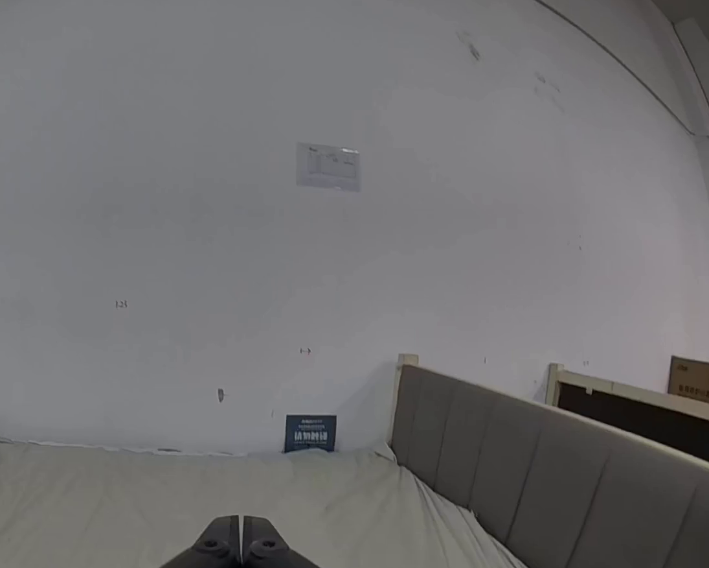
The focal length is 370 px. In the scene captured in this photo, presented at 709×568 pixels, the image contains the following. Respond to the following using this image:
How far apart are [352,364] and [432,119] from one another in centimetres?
103.8

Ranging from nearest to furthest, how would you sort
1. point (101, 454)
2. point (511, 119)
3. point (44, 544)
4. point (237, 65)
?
1. point (44, 544)
2. point (101, 454)
3. point (237, 65)
4. point (511, 119)

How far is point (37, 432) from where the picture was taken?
0.830 metres

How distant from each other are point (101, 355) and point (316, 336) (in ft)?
2.357

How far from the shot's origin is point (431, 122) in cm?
145.9

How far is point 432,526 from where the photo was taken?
2.136ft

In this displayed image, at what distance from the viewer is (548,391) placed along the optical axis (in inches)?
60.98

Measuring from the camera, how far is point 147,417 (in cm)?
98.5

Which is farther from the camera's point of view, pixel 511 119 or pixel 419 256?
pixel 511 119

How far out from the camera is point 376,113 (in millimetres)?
1374

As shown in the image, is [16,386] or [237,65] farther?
[237,65]

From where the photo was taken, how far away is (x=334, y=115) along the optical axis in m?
1.312

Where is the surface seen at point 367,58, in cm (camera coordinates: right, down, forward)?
(11.2, -93.6, 139.4)

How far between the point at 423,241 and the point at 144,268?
3.220ft

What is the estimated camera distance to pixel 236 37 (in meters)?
1.213

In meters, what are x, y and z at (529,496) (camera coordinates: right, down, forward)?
(0.347, 0.353, 0.562)

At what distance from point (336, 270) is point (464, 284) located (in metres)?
0.524

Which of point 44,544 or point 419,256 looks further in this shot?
point 419,256

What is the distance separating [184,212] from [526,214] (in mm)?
1412

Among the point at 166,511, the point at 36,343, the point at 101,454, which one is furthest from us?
the point at 36,343

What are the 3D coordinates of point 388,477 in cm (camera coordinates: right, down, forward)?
(11.7, 51.5, 91.8)

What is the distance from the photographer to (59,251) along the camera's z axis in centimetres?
93.3

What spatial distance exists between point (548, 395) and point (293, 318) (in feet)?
4.039
